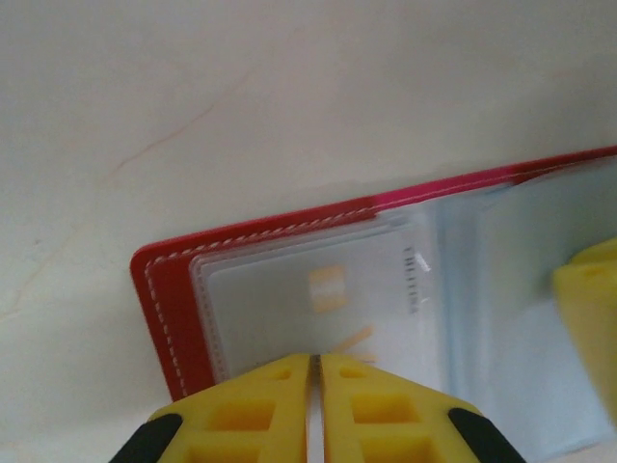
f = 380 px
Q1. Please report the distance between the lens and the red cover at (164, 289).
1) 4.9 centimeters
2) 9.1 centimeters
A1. 2) 9.1 centimeters

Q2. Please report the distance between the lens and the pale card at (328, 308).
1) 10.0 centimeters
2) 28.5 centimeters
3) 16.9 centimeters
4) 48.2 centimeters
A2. 1) 10.0 centimeters

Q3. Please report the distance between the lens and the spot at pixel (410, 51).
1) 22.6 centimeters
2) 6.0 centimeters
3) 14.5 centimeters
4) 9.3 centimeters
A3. 4) 9.3 centimeters

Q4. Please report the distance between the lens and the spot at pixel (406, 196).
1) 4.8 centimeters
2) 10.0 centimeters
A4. 2) 10.0 centimeters

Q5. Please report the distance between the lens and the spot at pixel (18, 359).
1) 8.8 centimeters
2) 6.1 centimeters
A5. 1) 8.8 centimeters

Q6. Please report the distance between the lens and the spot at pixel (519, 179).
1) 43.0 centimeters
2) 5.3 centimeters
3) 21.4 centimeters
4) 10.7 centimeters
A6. 4) 10.7 centimeters

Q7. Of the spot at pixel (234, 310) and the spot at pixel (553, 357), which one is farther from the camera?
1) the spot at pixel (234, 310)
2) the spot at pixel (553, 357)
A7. 2) the spot at pixel (553, 357)

